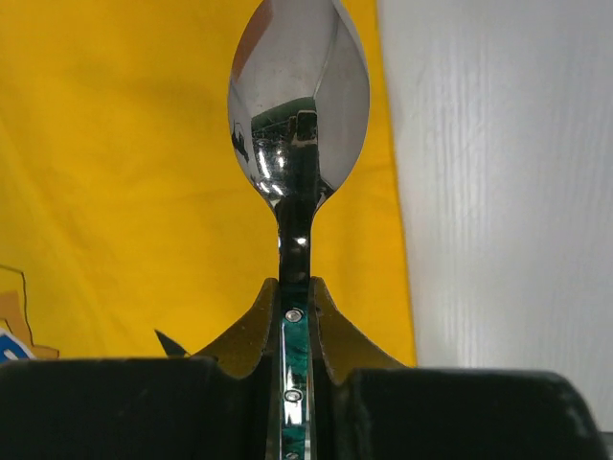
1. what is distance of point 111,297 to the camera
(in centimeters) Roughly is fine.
~32 centimetres
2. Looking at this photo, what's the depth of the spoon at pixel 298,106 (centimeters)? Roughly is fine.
~11 centimetres
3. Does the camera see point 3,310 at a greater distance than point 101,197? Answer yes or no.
Yes
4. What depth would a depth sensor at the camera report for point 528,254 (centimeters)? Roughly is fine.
~24 centimetres
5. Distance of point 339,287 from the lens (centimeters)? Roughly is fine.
~28 centimetres
